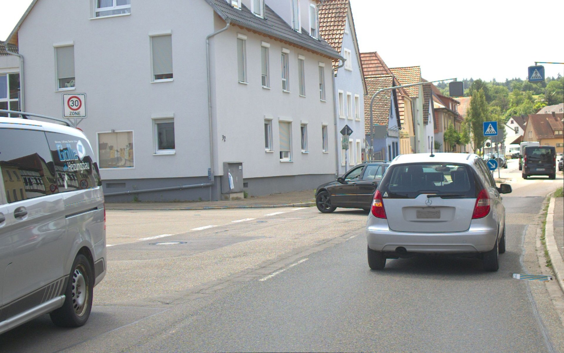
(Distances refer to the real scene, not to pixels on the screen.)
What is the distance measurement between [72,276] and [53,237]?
2.02ft

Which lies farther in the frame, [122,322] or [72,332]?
[122,322]

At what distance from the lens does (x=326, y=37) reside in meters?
49.3

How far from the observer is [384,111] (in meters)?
66.1

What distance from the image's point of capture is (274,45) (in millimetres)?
40841

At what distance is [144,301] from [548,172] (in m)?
50.6

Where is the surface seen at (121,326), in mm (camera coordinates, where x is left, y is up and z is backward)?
(1458, -1401, -9248)

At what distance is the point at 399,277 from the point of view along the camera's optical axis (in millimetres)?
13022

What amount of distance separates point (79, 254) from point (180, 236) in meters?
12.1

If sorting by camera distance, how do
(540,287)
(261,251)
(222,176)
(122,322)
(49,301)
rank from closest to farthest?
(49,301)
(122,322)
(540,287)
(261,251)
(222,176)

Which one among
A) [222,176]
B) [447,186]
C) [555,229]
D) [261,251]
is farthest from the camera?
[222,176]

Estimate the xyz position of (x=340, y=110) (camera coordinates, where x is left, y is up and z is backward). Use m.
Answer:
(-2.99, 3.10, -50.24)

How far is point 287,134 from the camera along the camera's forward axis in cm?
4198

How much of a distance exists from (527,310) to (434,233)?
2891 millimetres

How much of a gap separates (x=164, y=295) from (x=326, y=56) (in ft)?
122

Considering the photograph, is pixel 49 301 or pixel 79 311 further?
pixel 79 311

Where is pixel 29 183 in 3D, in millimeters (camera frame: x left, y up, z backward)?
(1953, -80, -7857)

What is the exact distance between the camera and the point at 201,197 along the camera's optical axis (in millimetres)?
36496

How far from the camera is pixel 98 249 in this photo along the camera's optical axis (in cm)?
908

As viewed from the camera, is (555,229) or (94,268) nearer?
(94,268)

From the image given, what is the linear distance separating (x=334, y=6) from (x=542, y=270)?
42.3m

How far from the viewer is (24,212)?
7.14 meters

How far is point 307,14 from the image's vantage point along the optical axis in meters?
46.5
